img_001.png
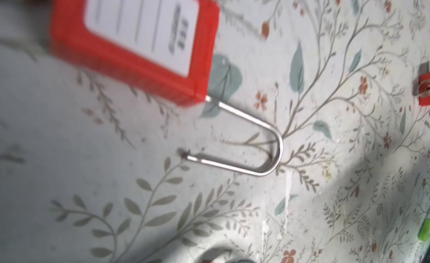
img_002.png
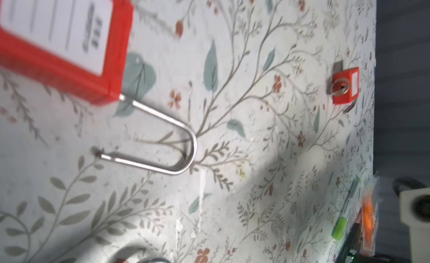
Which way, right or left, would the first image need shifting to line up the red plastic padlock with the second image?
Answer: Left
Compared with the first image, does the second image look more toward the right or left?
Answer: Right
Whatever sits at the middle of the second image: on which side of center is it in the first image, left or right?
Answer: Right
